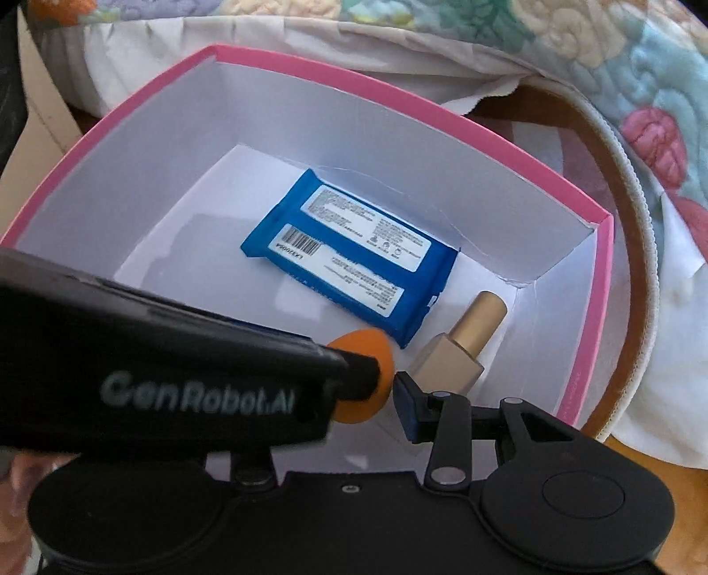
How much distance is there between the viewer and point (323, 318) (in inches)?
8.10

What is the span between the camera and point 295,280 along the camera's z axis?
0.213 m

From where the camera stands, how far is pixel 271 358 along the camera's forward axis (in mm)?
71

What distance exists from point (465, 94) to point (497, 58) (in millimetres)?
47

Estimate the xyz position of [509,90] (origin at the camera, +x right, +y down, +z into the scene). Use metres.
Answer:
(0.107, -0.145, 0.168)

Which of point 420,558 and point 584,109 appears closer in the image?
point 420,558

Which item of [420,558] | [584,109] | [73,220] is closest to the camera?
[420,558]

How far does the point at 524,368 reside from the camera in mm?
153

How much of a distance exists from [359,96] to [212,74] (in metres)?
0.119

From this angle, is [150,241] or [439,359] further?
[150,241]

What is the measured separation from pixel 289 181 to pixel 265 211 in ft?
0.107

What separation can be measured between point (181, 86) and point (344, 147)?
0.413ft

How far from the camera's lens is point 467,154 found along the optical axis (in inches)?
6.04

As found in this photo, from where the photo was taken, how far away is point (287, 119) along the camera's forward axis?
0.201 metres

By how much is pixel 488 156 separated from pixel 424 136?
37 mm

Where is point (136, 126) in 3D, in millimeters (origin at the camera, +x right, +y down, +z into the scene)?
(-140, -116, 157)

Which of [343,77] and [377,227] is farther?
[377,227]

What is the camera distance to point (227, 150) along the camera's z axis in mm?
253

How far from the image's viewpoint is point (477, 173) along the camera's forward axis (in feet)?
0.525

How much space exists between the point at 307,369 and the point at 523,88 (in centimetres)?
22.6

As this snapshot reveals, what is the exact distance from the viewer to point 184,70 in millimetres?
160

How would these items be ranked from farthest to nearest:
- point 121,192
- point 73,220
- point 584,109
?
1. point 121,192
2. point 73,220
3. point 584,109

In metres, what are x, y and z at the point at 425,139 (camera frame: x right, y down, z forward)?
(0.040, -0.090, 0.160)
